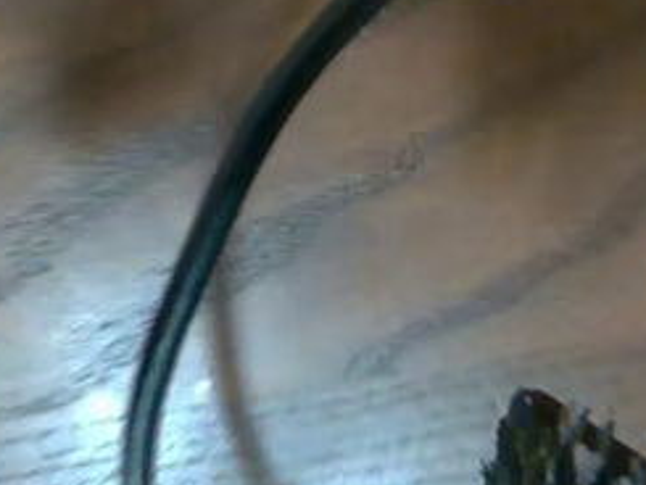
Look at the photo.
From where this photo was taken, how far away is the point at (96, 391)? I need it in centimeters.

13.7 centimeters.

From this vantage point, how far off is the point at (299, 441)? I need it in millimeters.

140 millimeters.

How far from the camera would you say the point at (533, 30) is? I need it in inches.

4.5 inches.

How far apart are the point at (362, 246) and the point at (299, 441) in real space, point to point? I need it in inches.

1.4 inches.

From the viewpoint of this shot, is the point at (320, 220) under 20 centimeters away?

Yep.

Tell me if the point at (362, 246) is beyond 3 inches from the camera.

Yep.

